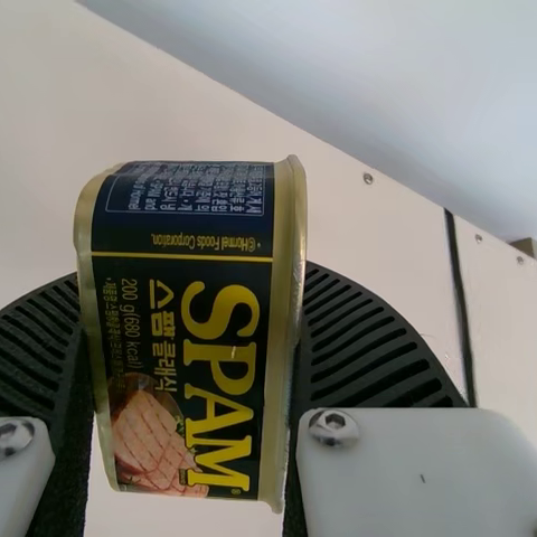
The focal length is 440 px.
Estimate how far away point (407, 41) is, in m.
0.374
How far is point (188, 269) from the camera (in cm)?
9.1
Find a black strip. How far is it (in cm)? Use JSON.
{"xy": [462, 316], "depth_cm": 52.9}
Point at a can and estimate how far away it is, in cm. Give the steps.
Position in the image: (191, 246)
Edge pixels: (87, 333), (298, 333)
Span in pixels = 298 - 87 = 211 px
Physical span ~ 4.7 cm
Depth = focal length * physical span / span in pixels = 440 * 4.7 / 211 = 9.8 cm
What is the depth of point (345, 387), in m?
0.083
